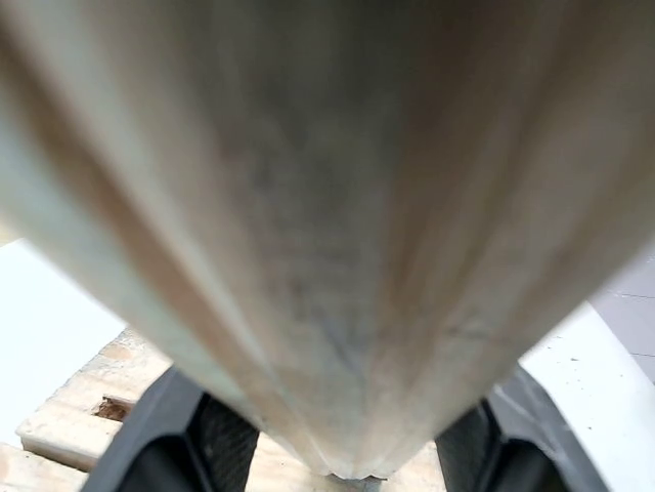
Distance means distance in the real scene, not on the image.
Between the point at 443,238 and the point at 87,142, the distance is 4.4 centimeters.
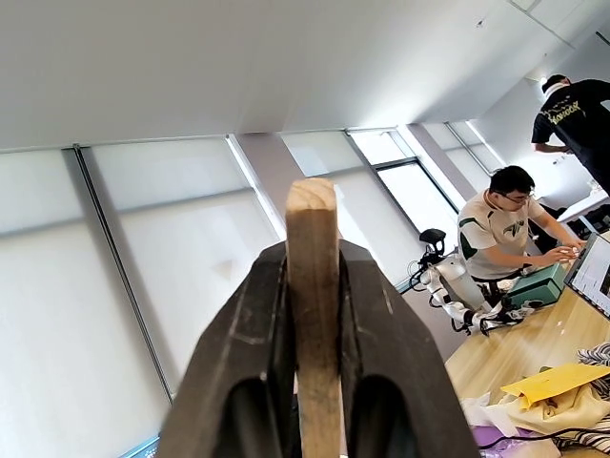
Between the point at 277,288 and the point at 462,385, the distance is 106.7 centimeters.
